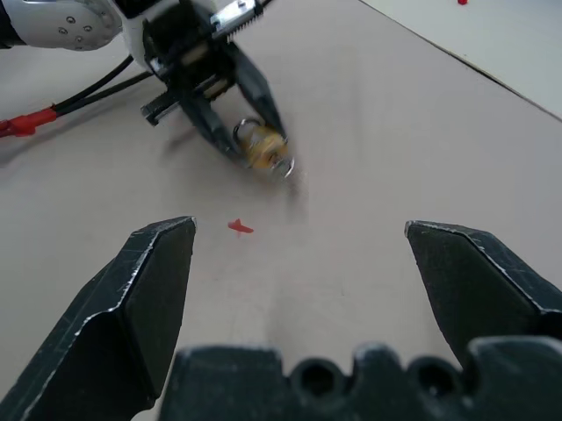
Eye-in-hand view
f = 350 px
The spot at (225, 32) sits 20 centimeters from the camera.
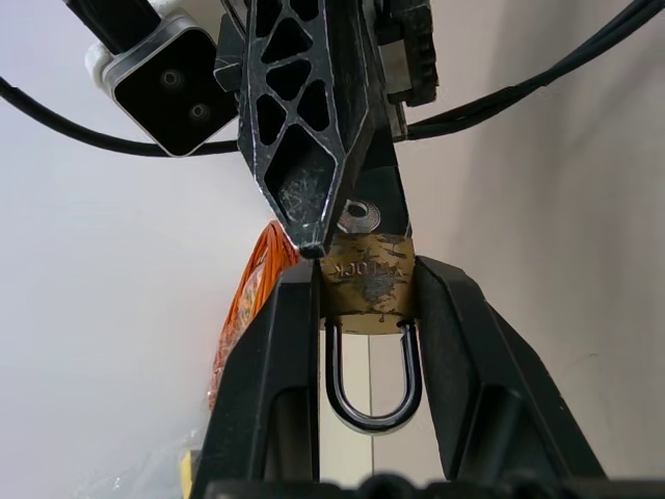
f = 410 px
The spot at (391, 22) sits 11 centimeters from the camera.
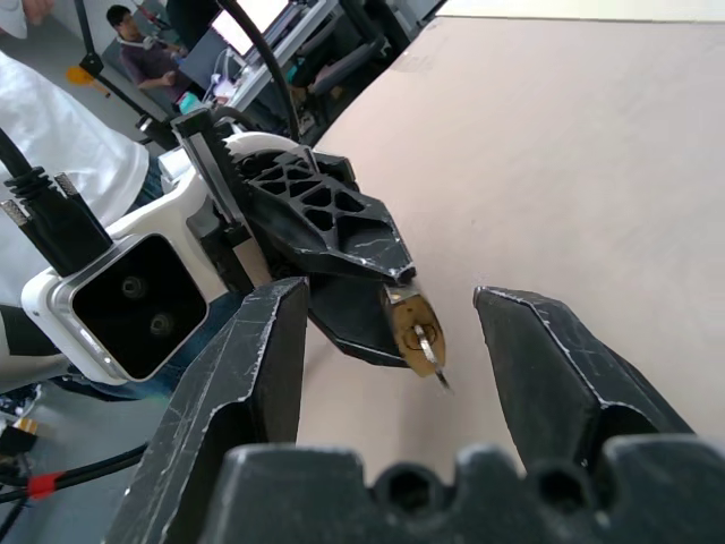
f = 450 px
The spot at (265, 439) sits 6 centimeters from the camera.
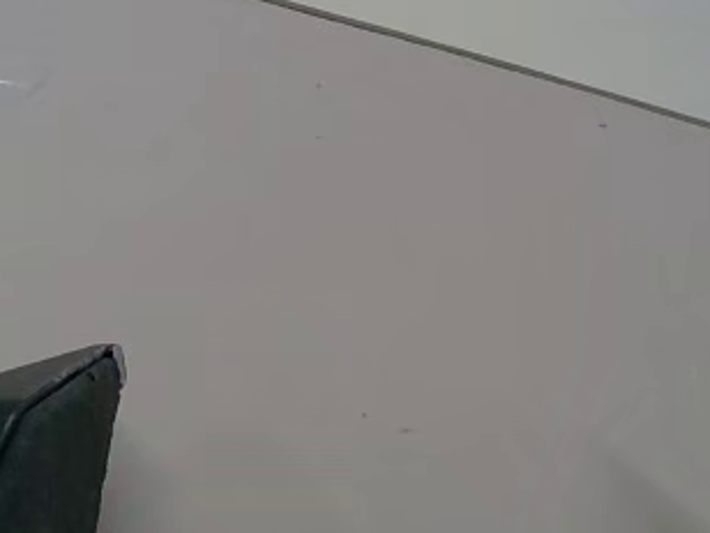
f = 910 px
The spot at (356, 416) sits 13 centimeters from the camera.
